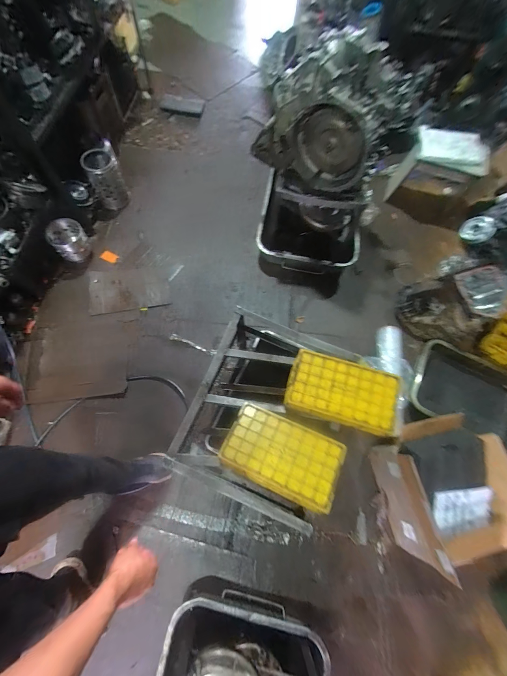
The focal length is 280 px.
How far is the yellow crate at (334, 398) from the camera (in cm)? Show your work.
Edges: (288, 377), (396, 408)
Real span: about 37.6 cm
Apparent span = sqrt((396 - 288)^2 + (408 - 377)^2) = 112 px
Depth = focal length * real span / apparent span = 280 * 37.6 / 112 = 94.0 cm
